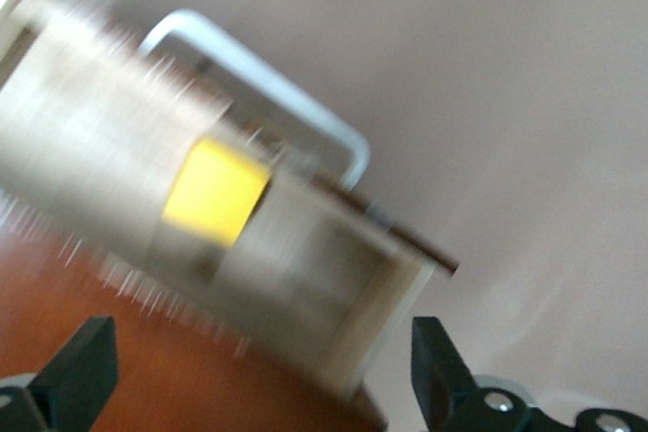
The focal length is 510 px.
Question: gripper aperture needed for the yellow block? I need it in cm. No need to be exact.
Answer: Best guess: 5 cm.

